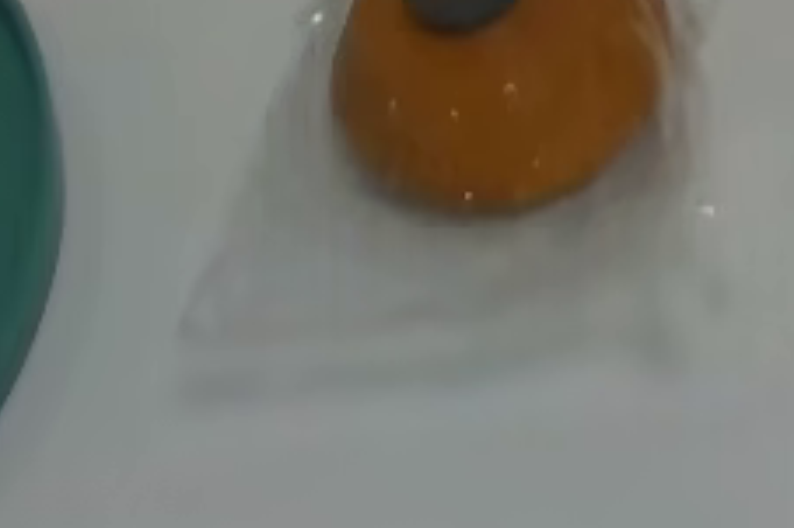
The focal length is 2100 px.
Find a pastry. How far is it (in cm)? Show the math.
Position in the image: (498, 68)
Endpoints: (348, 19), (661, 97)
Size in pixels = √((661 − 348)² + (97 − 19)²) = 323 px
Actual size ≈ 6.5 cm
Depth = focal length × actual size / size in pixels = 2100 × 6.5 / 323 = 42.3 cm
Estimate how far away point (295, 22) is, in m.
0.48
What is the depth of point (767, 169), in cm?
43.1
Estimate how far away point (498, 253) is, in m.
0.43
